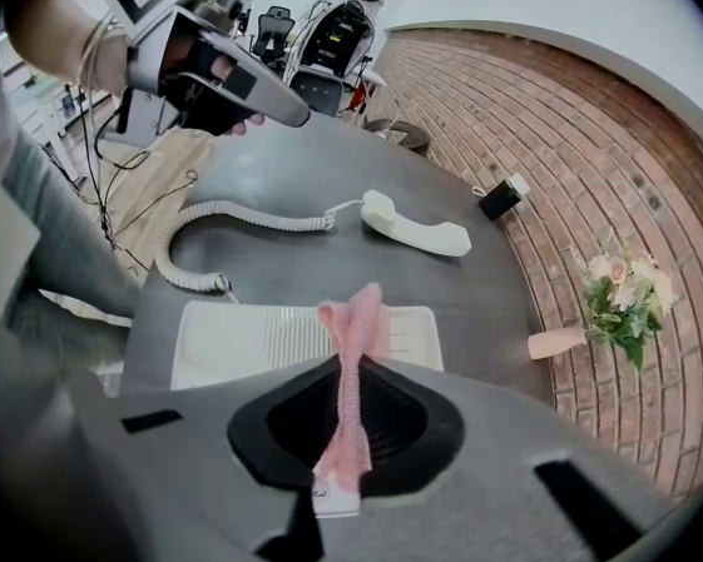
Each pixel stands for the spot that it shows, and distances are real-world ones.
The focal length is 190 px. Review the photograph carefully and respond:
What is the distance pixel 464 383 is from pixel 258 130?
0.431 metres

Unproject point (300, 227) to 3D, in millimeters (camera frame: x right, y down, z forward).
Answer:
(-60, -62, 209)

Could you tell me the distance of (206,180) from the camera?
0.189 meters

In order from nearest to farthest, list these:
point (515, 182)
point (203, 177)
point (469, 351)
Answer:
point (203, 177) → point (469, 351) → point (515, 182)

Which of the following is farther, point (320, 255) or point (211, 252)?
point (320, 255)

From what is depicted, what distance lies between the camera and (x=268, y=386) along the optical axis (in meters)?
0.071

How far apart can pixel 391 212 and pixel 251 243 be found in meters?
0.178

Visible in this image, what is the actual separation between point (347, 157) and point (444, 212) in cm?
24.6

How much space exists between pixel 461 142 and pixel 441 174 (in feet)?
1.662

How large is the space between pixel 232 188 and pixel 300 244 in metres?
0.122

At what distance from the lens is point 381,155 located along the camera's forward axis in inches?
15.00

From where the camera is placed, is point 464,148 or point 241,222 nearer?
point 241,222

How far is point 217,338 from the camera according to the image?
0.120 m

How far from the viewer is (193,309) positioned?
0.408ft

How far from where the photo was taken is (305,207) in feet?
0.774

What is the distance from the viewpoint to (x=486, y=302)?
1.055 ft

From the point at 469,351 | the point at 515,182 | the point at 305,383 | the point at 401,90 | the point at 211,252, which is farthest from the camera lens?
the point at 401,90

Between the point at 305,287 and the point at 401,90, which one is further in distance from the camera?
the point at 401,90

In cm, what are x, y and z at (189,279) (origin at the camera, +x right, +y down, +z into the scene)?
(-14.6, 0.2, 14.0)

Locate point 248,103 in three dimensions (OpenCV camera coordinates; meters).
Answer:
(-0.075, -0.126, 0.090)

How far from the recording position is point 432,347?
14.5 cm

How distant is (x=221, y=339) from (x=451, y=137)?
1.214m

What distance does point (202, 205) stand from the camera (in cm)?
16.5
